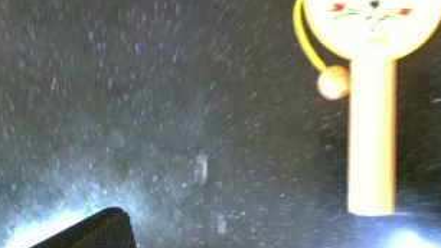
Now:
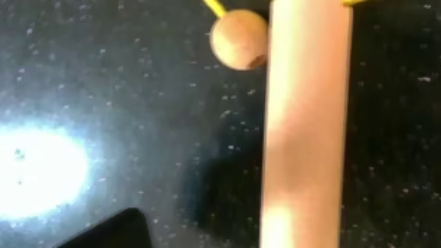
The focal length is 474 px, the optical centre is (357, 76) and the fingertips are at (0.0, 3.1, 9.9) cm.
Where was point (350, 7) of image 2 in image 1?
[394, 62]
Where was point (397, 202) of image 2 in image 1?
[427, 174]
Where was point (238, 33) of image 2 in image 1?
[334, 78]
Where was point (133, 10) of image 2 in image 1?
[272, 70]
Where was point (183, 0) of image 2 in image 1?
[300, 63]
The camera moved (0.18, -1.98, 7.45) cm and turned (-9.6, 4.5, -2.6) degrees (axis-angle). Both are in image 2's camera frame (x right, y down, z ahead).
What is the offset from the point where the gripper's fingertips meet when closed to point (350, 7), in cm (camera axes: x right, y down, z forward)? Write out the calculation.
In image 1: (394, 62)
Lens distortion: small
Without the rotation = (394, 62) rotated by (9.6, -4.5, 2.6) degrees = (359, -18)
Disparity in y = -18 − 7 = -25 px
Pixels from centre = -18 − 76 = -94 px
Depth = (focal length × move down − pixels from centre × move ahead) / disparity = (474 × (-1.98) − (-94) × 7.45) / (-25) = (-938.52 − (-700.3)) / (-25) = -238.22 / (-25) = 9.5 cm
Right of the camera = (x − centre x) × depth / focal length = (350 − 357) × 9.5 / 474 = -0.1 cm
Down from the camera = (y − centre y) × depth / focal length = (7 − 76) × 9.5 / 474 = -1.4 cm
Offset = (right, down, depth) − fingertips = (-0.1, -1.4, 9.5) − (0.0, 3.1, 9.9) = (-0.1, -4.5, -0.4) cm
Between the fingers? no
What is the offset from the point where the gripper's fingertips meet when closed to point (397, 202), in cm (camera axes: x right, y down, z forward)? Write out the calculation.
In image 1: (427, 174)
Lens distortion: small
Without the rotation = (427, 174) rotated by (9.6, -4.5, 2.6) degrees = (386, 95)
Disparity in y = 95 − 202 = -107 px
Pixels from centre = 95 − 76 = 19 px
Depth = (focal length × move down − pixels from centre × move ahead) / disparity = (474 × (-1.98) − 19 × 7.45) / (-107) = (-938.52 − 141.55) / (-107) = -1080.07 / (-107) = 10.1 cm
Right of the camera = (x − centre x) × depth / focal length = (397 − 357) × 10.1 / 474 = 0.9 cm
Down from the camera = (y − centre y) × depth / focal length = (202 − 76) × 10.1 / 474 = 2.7 cm
Offset = (right, down, depth) − fingertips = (0.9, 2.7, 10.1) − (0.0, 3.1, 9.9) = (0.9, -0.4, 0.2) cm
Between the fingers? yes
